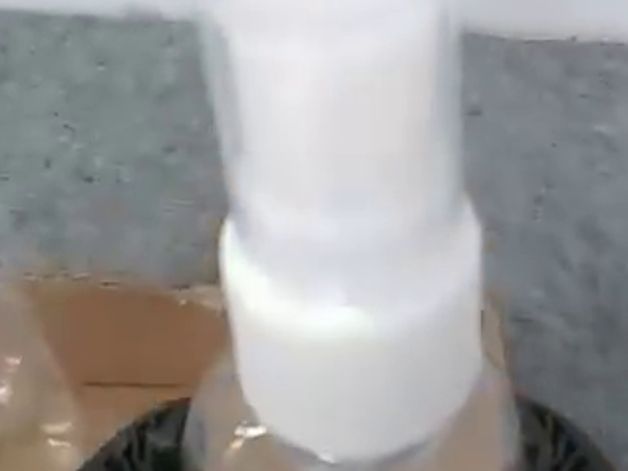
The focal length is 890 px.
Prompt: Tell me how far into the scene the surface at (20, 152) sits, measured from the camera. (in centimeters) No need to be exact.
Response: Approximately 39 cm.

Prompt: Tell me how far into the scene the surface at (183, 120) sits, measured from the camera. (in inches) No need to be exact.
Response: Approximately 16 in.

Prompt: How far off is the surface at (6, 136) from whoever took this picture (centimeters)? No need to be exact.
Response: Approximately 40 cm.

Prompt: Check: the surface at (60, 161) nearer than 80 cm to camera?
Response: Yep.

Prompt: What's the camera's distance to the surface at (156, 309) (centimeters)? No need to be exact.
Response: Approximately 30 cm.

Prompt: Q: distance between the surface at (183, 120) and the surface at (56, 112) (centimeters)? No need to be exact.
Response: Approximately 5 cm.

